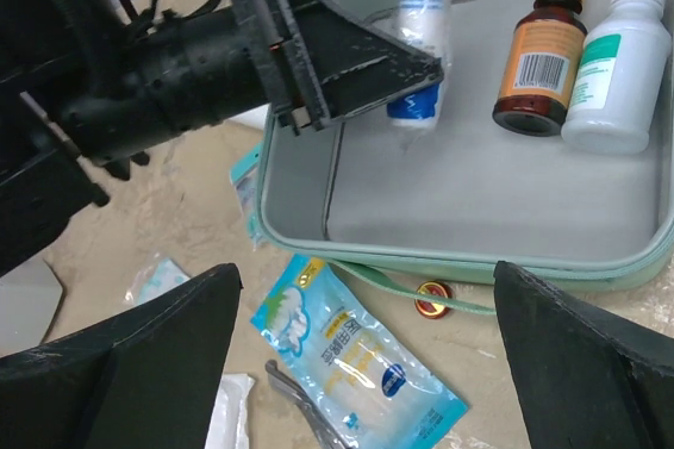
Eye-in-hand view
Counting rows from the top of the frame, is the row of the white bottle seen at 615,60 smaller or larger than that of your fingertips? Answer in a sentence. The row number is smaller for the white bottle seen at 615,60.
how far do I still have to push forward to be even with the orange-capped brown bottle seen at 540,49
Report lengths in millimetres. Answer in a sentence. Along the tool axis, the orange-capped brown bottle seen at 540,49 sits beyond the tool tip by 172 mm.
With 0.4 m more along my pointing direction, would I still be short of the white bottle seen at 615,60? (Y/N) N.
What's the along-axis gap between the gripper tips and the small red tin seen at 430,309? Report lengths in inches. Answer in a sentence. Moving straight along its axis, the tool tip reaches the level of the small red tin seen at 430,309 after 3 in.
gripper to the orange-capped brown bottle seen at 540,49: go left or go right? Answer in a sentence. The orange-capped brown bottle seen at 540,49 lies to the gripper's right.
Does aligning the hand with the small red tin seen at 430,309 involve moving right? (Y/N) Y.
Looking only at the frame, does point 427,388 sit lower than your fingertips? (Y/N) Y.
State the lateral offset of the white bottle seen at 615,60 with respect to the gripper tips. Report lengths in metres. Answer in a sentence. Seen from the wrist camera, the white bottle seen at 615,60 is offset from the fingertips by 0.14 m to the right.
